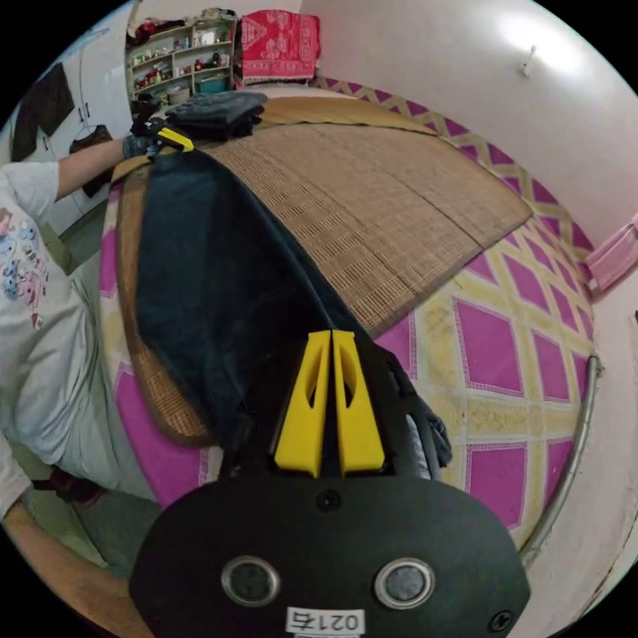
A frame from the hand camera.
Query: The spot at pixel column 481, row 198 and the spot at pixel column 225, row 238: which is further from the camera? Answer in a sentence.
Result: The spot at pixel column 481, row 198, it's more distant.
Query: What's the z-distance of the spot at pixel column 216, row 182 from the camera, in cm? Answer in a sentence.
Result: The depth is 53.7 cm.
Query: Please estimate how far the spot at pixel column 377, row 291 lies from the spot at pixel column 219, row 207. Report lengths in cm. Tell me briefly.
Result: About 44.1 cm apart.
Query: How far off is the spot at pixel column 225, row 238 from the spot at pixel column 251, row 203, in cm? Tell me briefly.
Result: 13.4 cm
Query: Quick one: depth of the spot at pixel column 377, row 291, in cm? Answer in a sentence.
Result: The spot at pixel column 377, row 291 sits about 42.5 cm away.
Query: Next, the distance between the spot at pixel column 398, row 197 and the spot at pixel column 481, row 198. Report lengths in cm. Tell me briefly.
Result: Looks like 65.4 cm.
